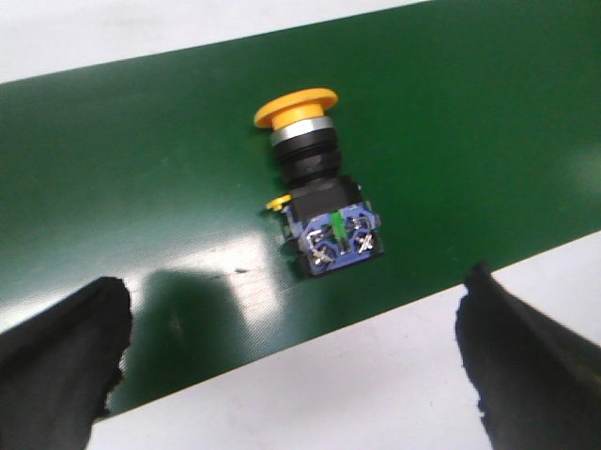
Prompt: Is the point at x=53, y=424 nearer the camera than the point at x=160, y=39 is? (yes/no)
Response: yes

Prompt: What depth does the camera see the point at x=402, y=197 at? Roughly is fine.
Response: 0.24 m

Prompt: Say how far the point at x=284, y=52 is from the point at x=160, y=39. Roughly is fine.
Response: 0.10 m

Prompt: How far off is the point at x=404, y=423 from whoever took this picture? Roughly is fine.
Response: 0.28 m

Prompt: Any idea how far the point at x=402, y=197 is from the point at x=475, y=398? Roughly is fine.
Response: 0.13 m

